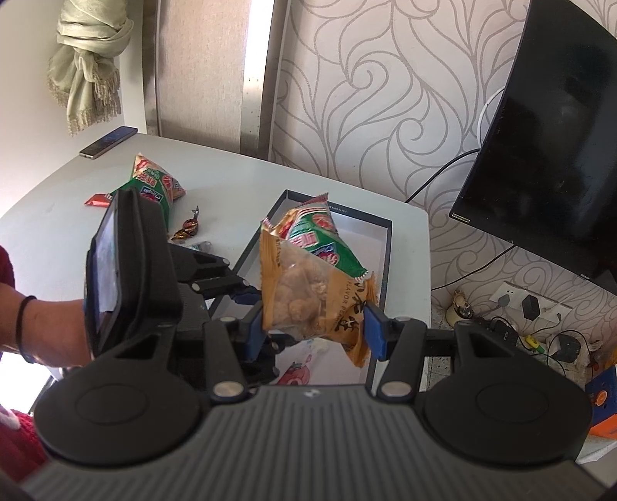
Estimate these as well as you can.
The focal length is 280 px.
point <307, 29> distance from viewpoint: 48 centimeters
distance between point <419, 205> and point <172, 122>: 67 centimeters
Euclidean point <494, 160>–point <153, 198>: 58 centimeters
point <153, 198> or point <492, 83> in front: point <153, 198>
